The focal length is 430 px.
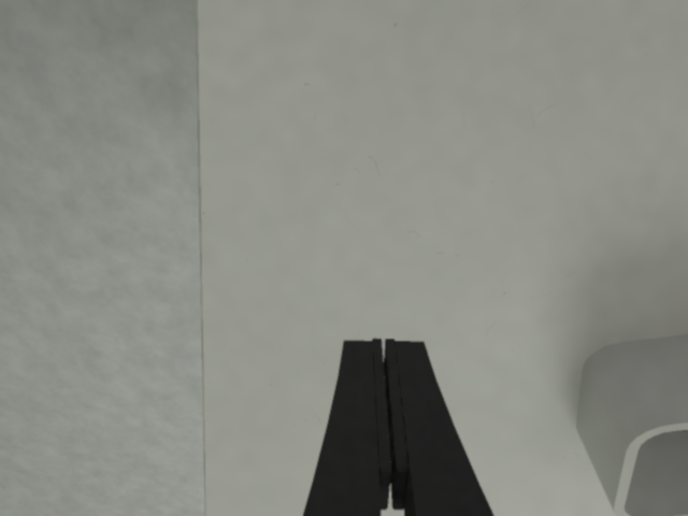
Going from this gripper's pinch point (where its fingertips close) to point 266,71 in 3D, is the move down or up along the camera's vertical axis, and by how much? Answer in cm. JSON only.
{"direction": "up", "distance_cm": 11.6}

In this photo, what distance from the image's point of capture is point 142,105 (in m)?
0.821

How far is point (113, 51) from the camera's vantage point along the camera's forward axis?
0.769 meters

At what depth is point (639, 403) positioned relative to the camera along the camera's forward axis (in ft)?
0.866

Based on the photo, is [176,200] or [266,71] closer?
[266,71]

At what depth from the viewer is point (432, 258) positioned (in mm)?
268

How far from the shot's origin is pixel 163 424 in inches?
54.41

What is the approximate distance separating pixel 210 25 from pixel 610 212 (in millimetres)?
233

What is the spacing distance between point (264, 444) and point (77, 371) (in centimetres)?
113.1

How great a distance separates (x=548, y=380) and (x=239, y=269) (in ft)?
0.792

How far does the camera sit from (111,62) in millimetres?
780

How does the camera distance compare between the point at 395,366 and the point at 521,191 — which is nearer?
the point at 395,366

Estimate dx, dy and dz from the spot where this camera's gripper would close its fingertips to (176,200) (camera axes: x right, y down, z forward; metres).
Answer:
(-0.370, -0.148, 0.825)

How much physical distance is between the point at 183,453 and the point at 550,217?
5.090 feet

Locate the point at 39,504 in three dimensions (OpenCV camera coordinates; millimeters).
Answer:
(-1211, 980, 1715)

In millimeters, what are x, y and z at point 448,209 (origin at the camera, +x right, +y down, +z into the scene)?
(60, -28, 249)

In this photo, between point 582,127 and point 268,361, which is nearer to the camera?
point 582,127

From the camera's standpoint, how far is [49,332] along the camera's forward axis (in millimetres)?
1172

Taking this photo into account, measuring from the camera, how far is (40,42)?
766 millimetres

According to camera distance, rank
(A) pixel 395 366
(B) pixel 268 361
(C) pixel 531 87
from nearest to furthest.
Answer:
(A) pixel 395 366 < (C) pixel 531 87 < (B) pixel 268 361

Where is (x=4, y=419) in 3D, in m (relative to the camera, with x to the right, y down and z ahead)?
(-1.104, 0.527, 1.405)

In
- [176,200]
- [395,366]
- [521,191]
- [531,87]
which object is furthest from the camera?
[176,200]

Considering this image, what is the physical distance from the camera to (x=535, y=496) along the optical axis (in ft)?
1.362

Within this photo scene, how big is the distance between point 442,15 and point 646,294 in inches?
8.49

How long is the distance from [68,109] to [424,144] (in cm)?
86.1

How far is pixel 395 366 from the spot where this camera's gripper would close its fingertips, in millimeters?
11

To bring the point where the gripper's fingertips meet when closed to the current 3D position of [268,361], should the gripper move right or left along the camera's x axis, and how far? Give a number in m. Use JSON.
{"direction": "left", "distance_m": 0.067}
